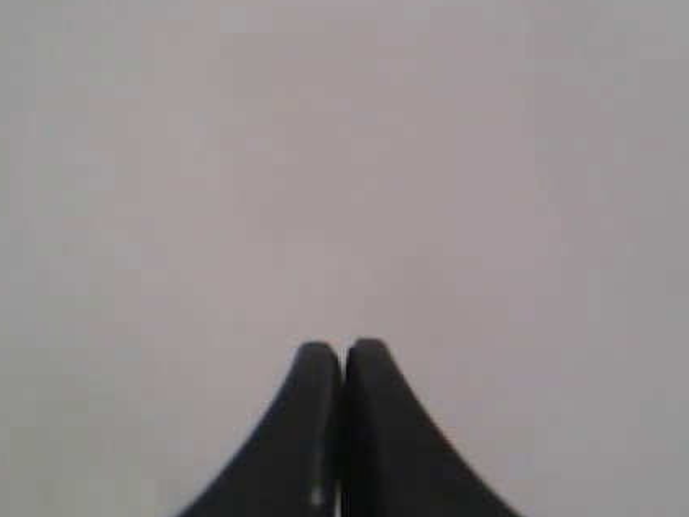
pixel [292, 117] camera range: 46.2 centimetres
pixel [506, 82] camera range: 44.4 centimetres
pixel [327, 263] camera range: 46.9 centimetres
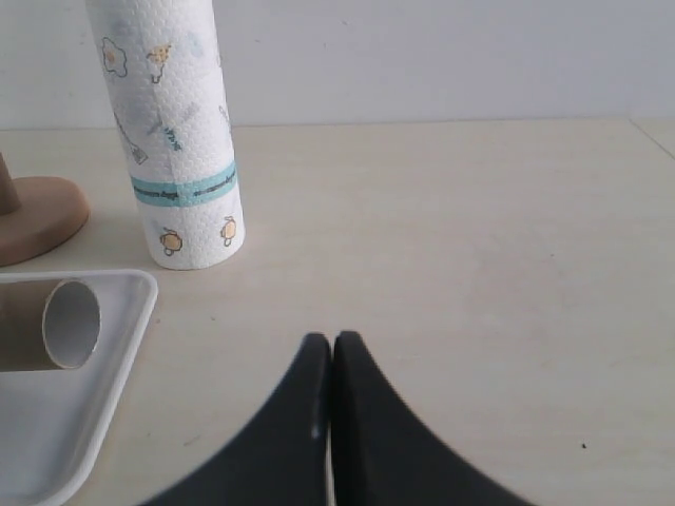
pixel [651, 425] camera range: 30.4 centimetres
pixel [219, 443] camera range: 30.1 centimetres
pixel [29, 463] camera range: 29.2 centimetres
